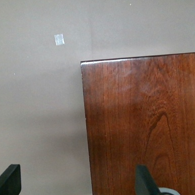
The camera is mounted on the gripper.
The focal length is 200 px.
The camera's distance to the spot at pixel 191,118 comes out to 403 millimeters.
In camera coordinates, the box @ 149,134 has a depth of 402 millimeters.
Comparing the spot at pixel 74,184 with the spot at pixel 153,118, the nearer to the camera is the spot at pixel 153,118.
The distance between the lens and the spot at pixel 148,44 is 585 millimeters.
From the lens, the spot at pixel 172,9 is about 575 millimeters away.
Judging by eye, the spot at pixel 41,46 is 563 millimeters from the camera.
